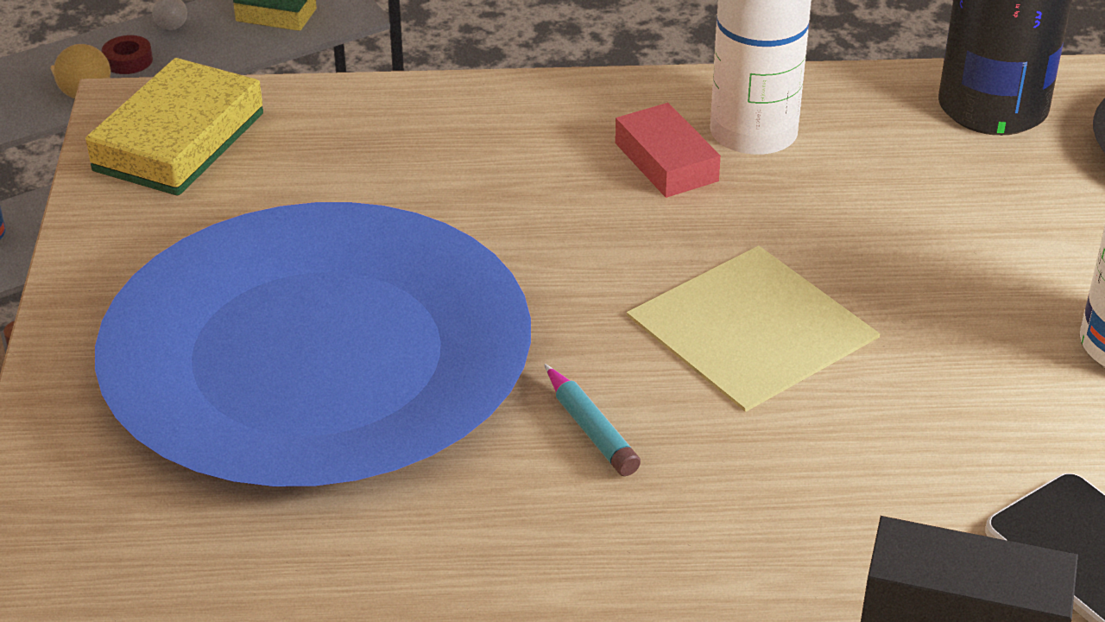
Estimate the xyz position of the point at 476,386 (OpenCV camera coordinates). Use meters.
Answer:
(-0.043, 0.043, 1.079)

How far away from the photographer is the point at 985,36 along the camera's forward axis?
1244 mm

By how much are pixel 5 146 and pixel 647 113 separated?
3.759ft

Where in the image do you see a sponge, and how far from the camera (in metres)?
(175, 126), 1.254 metres

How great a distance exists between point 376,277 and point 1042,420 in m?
0.41

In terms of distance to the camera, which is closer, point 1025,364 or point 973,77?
point 1025,364

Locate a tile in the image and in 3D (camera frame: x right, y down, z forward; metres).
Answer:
[752, 326], at (0.120, 0.010, 1.135)

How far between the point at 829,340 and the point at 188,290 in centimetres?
38.8

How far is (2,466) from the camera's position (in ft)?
3.44

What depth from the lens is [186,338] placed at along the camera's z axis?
1124 mm

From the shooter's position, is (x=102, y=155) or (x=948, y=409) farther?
(x=102, y=155)

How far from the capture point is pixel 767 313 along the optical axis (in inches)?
45.08

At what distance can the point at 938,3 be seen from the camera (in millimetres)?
3221

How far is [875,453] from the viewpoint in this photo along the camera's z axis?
3.465ft

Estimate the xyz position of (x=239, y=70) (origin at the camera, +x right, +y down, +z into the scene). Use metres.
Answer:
(-0.381, -0.293, 2.301)

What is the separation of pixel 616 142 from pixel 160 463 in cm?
40.4

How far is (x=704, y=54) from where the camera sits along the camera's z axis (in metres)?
3.10

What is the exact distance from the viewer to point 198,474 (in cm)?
104.4

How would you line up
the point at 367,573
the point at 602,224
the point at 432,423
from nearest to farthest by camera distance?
the point at 367,573 → the point at 432,423 → the point at 602,224
